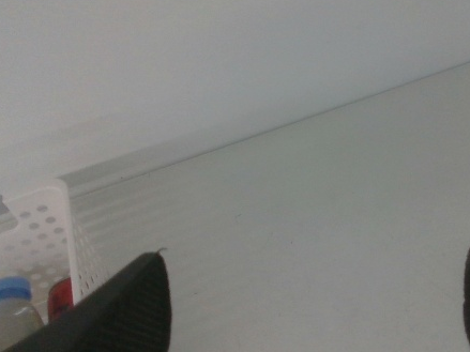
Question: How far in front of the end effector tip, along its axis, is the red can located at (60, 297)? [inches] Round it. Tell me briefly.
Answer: Looks like 12 inches.

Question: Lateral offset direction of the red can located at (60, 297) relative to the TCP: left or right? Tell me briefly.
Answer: I'm going with left.

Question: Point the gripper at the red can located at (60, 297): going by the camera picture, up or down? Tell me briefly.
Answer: Down in the wrist-cam view.

